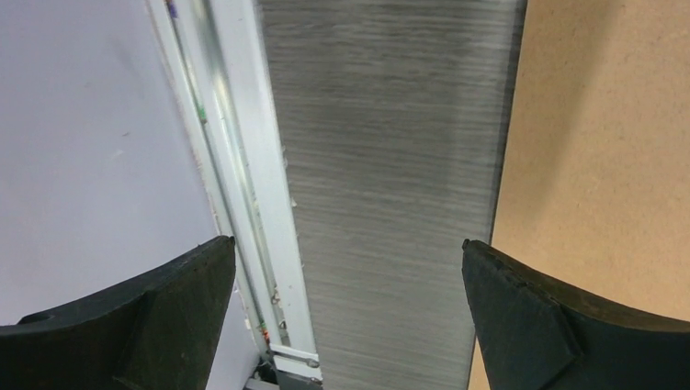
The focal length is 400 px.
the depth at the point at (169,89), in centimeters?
23.1
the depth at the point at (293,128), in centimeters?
17.0
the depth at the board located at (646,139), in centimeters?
12.8
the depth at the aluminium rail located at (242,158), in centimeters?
21.2
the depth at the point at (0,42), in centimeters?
15.0
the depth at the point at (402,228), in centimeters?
18.4
